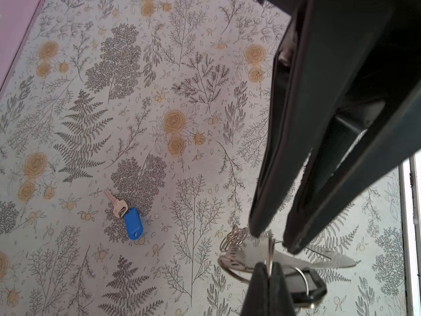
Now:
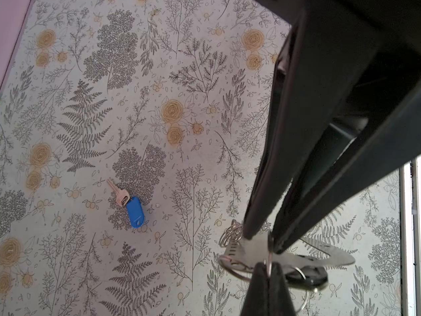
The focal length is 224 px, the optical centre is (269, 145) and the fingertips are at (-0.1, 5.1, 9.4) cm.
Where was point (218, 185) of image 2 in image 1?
[219, 196]
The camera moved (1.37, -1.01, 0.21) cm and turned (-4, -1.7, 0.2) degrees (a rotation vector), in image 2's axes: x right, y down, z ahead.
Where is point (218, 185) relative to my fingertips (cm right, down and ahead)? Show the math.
Same point in image 1: (219, 196)
Lens distortion: small
Corrected for the turn = (219, 196) rotated by (4, 1.7, -0.2) degrees = (227, 180)
Disparity in x = 227 − 218 = 9 px, too small to triangulate
Estimated depth ≈ 34.9 cm
Right of the camera ≈ -7.9 cm
Down from the camera ≈ 5.9 cm
From the fingertips = (right, down, depth) − fingertips = (-7.9, 5.9, 34.9) − (-0.1, 5.1, 9.4) = (-7.8, 0.8, 25.5) cm
If I closed now, would that point be between the fingertips? no
